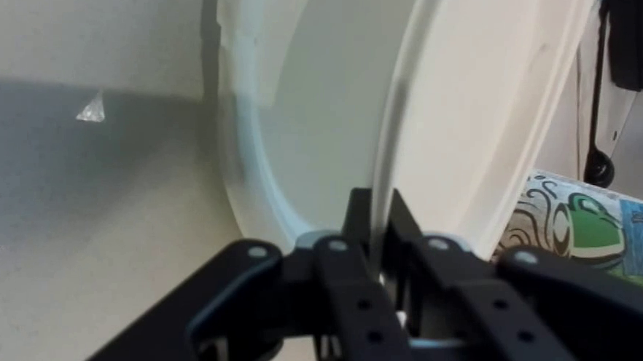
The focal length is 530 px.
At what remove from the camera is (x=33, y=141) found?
0.13 m

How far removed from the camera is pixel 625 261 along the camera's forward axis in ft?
1.03

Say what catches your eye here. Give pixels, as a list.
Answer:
- white plate [483, 62]

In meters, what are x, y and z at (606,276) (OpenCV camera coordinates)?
(0.060, 0.020, 0.121)

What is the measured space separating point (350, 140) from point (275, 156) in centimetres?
4.4

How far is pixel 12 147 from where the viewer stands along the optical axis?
0.13m

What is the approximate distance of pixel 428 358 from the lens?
0.09 meters

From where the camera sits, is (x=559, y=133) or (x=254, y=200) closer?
(x=254, y=200)

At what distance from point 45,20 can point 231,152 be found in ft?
0.23

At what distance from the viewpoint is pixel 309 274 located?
12.1 cm

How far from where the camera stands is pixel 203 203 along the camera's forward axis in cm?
18.3

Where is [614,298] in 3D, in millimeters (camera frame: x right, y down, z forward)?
(57, 23, 111)

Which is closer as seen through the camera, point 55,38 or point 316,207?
point 55,38

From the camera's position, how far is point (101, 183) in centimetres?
15.1

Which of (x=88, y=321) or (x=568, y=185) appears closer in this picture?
(x=88, y=321)

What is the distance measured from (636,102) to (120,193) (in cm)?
66.0

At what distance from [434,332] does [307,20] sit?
12.0 centimetres

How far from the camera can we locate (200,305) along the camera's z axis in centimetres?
10.4
